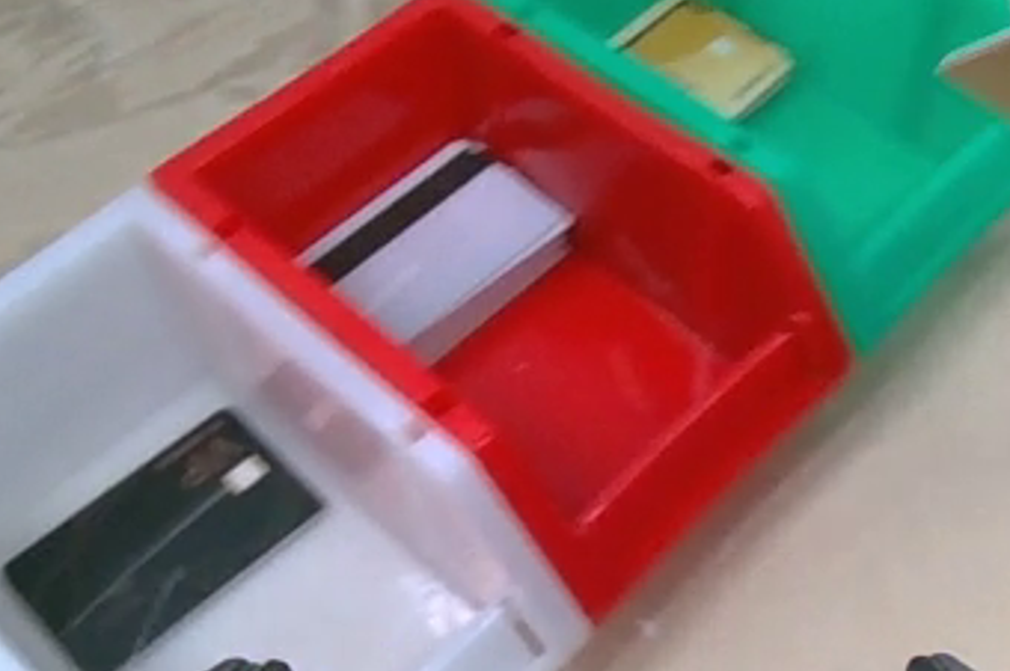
<question>Which side of the frame, right or left, would you cut away to lose the black card at 164,538 while keeping the gold card at 690,40?
[a] right
[b] left</question>
<answer>b</answer>
<question>Which side of the gold card at 690,40 needs a block so the black card at 164,538 can't slide sideways into it, right or left, from the camera's view?
[a] right
[b] left</question>
<answer>b</answer>
